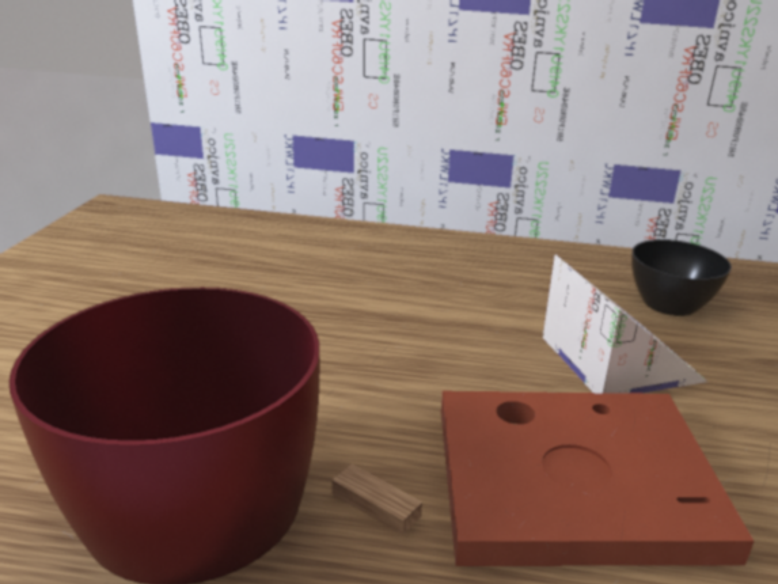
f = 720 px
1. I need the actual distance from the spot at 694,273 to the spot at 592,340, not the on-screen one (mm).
272 mm.
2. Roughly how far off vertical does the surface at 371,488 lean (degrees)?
90 degrees.
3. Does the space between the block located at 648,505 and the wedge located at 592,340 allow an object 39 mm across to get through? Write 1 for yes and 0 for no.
0
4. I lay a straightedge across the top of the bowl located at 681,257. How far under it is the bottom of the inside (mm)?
54 mm.
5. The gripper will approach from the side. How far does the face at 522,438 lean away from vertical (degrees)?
90 degrees.
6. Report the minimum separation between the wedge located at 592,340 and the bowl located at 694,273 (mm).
35 mm.
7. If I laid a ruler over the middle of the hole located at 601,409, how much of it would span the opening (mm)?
16 mm.
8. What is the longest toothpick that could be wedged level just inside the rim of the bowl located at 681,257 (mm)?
109 mm.
